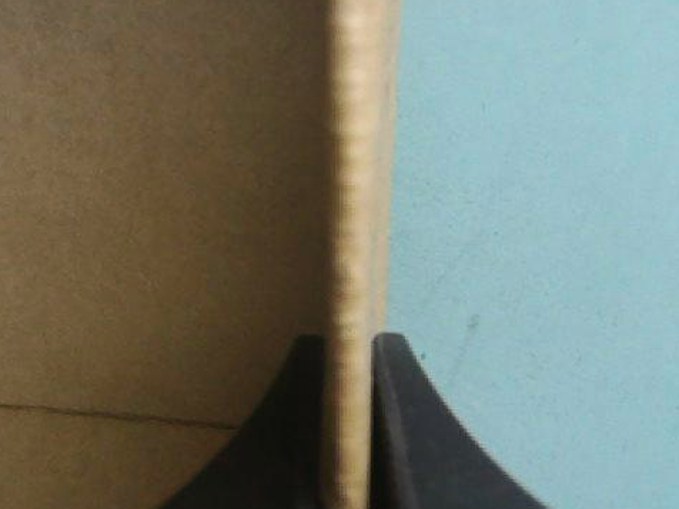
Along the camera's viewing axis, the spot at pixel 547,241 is 45 cm out.
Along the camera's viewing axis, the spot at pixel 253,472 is 8 cm out.
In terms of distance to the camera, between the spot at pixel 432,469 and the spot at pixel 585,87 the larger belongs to the spot at pixel 585,87.
